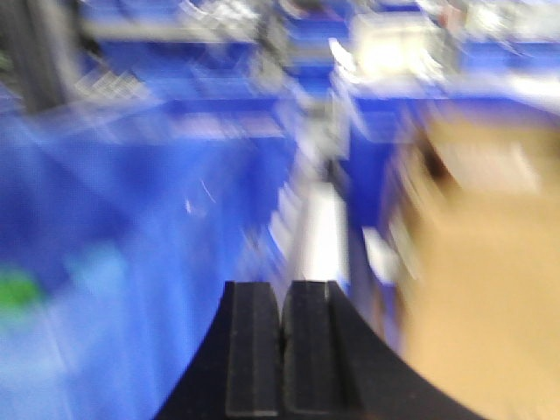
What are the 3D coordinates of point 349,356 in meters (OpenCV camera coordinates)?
(0.013, 0.029, 0.079)

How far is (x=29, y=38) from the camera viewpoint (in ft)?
2.47

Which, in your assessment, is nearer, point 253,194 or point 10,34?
point 253,194

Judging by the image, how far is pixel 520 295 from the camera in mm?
253

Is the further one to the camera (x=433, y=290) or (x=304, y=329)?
(x=433, y=290)

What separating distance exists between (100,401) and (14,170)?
453 mm

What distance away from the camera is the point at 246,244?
1.772ft

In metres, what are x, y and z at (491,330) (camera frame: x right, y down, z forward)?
(0.128, 0.081, 0.264)

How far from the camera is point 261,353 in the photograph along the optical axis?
3.26 inches

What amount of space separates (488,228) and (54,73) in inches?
31.57

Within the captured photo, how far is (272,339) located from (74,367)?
135 millimetres

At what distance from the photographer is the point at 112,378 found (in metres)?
0.21

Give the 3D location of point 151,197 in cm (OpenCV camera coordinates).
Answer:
(-16.1, 0.1, 54.7)

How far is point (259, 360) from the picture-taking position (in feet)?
0.27

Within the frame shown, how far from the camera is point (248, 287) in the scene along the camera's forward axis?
0.348ft

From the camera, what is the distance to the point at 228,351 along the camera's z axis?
0.08 meters

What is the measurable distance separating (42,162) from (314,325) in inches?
22.22

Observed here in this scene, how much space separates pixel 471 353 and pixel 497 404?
0.145 feet

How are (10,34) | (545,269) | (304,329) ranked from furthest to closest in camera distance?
(10,34), (545,269), (304,329)

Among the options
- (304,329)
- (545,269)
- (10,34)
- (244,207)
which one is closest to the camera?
(304,329)

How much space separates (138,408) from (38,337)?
0.289ft

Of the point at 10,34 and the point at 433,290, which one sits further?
the point at 10,34

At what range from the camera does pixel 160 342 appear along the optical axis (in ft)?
0.85
